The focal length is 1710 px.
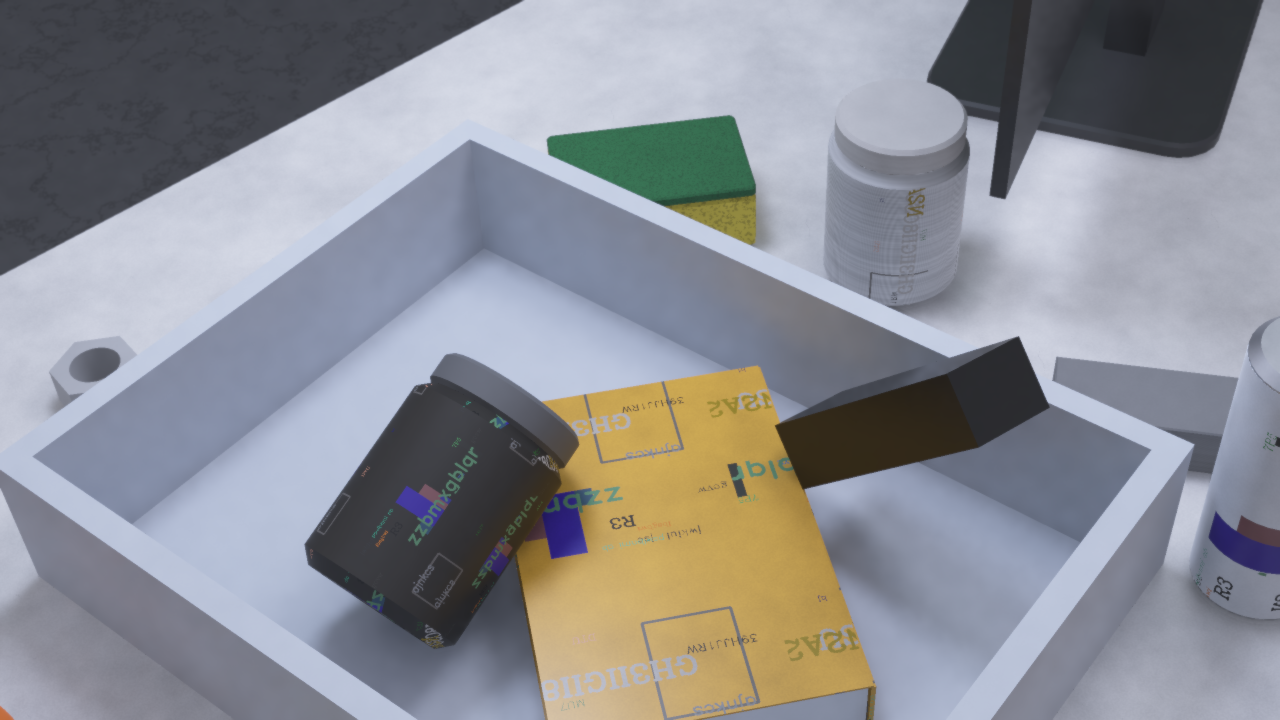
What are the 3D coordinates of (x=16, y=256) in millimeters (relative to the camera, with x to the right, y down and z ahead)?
(-791, -131, 2173)

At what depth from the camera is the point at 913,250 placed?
848 millimetres

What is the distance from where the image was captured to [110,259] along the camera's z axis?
933 mm

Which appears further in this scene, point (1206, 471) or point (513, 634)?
point (1206, 471)

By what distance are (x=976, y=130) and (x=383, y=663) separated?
47.9cm

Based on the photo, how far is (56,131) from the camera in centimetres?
237.1

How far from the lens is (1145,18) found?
1.00 m

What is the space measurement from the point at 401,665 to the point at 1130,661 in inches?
12.00

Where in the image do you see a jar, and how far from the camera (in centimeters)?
(444, 500), 68.0 centimeters

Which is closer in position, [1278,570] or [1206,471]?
[1278,570]

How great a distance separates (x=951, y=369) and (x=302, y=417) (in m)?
0.34

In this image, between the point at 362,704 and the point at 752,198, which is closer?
the point at 362,704

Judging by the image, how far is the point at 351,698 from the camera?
2.046 feet

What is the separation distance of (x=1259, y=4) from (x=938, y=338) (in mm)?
447

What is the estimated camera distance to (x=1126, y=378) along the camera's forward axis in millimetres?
798

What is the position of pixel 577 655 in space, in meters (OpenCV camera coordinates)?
(-0.025, 0.117, 0.681)

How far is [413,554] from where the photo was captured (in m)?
0.68

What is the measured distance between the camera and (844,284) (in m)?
0.88
